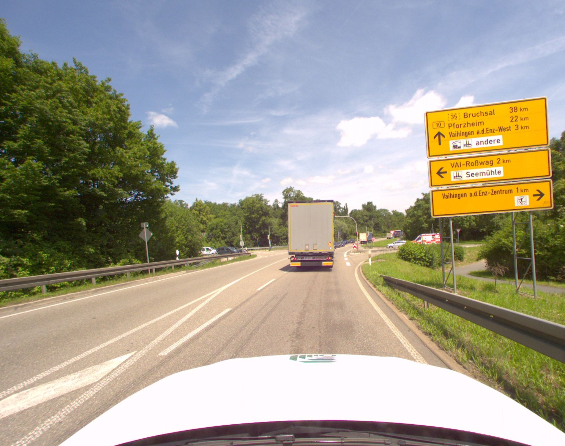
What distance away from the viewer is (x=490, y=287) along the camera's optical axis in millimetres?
8278

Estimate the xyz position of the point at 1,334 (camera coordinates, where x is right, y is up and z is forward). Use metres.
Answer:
(-5.04, -2.02, 5.58)

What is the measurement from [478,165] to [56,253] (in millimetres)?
16135

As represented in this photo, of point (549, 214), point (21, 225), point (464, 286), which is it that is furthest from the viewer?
point (549, 214)

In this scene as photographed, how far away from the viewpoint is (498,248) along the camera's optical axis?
64.5ft

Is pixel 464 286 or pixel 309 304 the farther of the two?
pixel 464 286

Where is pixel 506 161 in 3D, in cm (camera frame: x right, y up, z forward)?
(586, 159, 712)

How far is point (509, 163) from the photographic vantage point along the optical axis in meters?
7.08

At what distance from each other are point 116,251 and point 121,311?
9.81 meters

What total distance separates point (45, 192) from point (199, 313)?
33.1ft

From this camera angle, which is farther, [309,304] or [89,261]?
[89,261]

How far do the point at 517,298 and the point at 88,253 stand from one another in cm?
1626

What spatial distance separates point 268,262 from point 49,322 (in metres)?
19.3

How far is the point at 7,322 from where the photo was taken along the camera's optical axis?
21.9ft

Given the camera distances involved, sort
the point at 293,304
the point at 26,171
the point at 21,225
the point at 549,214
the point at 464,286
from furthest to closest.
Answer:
1. the point at 549,214
2. the point at 21,225
3. the point at 26,171
4. the point at 464,286
5. the point at 293,304

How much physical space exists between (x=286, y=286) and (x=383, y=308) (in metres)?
4.90

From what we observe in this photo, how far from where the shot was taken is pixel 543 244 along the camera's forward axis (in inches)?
592

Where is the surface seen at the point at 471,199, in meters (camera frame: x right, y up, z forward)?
(5.03, 0.60, 7.25)

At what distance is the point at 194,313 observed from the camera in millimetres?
6815

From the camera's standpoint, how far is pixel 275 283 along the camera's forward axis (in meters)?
11.6

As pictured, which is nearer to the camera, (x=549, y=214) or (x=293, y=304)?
(x=293, y=304)

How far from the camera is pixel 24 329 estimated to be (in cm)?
598

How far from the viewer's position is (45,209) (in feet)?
41.3
